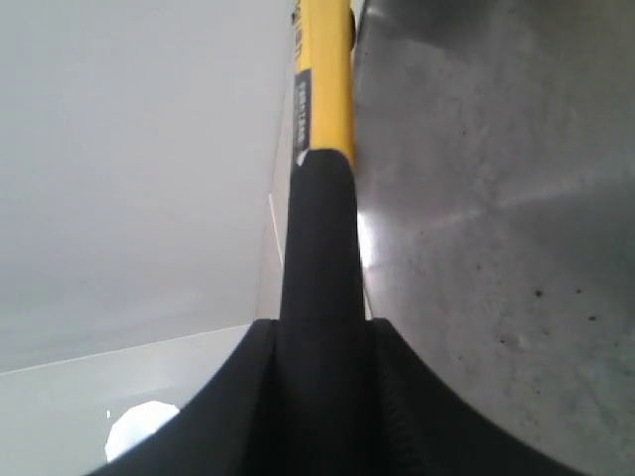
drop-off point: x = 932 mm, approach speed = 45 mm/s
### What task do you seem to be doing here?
You seem to be holding or handling a long yellow and black object, though its purpose isn't clear.

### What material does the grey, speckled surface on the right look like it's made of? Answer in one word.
Metal

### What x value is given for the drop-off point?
The drop-off point's x value is 932 mm.

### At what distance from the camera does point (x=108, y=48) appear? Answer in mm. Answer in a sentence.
From the look of it, point (x=108, y=48) is 401 mm from the camera.

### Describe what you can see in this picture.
A long yellow and black object with dark lettering on its yellow part stretches up the middle of the view, with a shiny grey speckled surface on the right, a plain pale surface on the left and a dark, blurry shape at the bottom.

